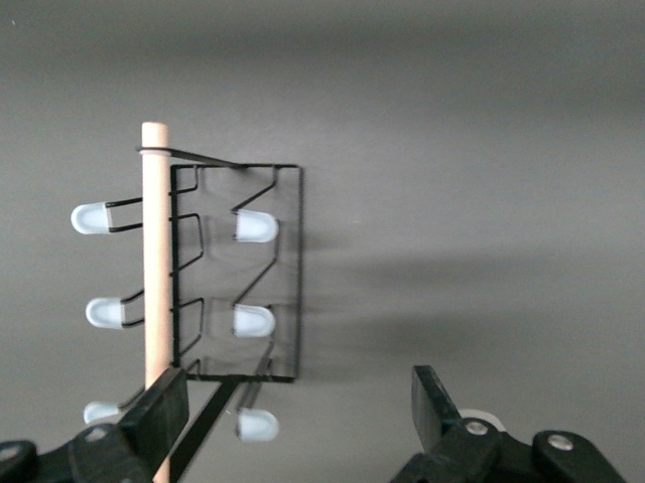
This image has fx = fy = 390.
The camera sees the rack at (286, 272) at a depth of 40.5 centimetres.
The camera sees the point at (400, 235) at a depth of 39.4 centimetres.
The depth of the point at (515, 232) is 38.7 centimetres.
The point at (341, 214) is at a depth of 39.5 centimetres.
